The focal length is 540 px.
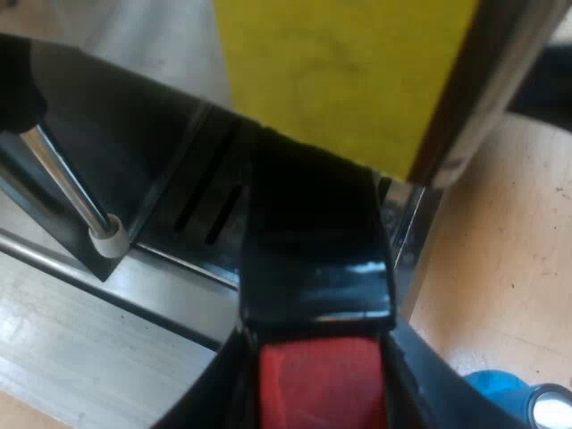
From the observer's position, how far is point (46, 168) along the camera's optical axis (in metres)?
0.16

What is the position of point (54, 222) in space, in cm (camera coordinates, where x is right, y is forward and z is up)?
(-8.6, 19.7, 0.2)

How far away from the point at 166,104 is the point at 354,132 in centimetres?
19.8

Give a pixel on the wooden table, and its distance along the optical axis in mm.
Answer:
(500, 250), 309 mm

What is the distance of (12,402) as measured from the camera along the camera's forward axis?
274 mm

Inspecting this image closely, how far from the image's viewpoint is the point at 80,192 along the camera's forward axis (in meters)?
0.17

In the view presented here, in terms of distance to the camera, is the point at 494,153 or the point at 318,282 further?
the point at 494,153

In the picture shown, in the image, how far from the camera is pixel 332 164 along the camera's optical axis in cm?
10.0

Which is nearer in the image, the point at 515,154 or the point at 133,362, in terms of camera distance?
the point at 133,362

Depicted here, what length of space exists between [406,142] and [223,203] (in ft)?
0.65

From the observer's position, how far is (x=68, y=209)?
192mm

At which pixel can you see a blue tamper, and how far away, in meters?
(500, 393), 0.249 meters

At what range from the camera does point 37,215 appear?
0.19 metres

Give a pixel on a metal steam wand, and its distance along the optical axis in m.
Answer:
[67,183], 0.166 m

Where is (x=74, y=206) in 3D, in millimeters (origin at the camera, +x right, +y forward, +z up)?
(-73, 182, 7)

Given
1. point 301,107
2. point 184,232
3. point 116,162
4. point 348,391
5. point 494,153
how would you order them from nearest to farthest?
point 301,107
point 348,391
point 116,162
point 184,232
point 494,153

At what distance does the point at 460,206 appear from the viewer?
12.56 inches

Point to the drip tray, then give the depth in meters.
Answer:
(197,223), 0.250 meters

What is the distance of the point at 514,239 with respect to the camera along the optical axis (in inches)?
12.28

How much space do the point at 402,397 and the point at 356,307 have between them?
15 millimetres

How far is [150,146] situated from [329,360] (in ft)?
0.59
